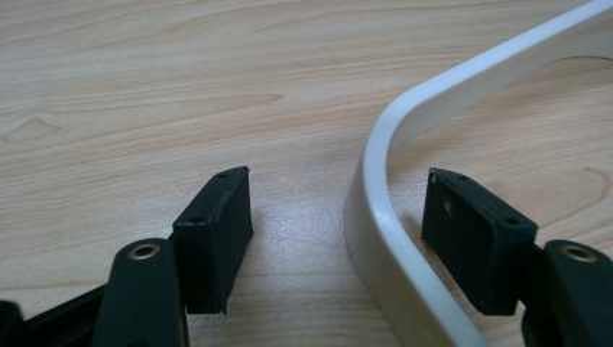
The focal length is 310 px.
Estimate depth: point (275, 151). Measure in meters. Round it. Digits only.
0.12
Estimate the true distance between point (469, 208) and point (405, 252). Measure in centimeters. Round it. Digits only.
2
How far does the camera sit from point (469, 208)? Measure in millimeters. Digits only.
72
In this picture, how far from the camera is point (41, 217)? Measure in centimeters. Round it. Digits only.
11
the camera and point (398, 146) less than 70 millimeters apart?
no
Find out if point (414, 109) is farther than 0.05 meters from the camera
yes
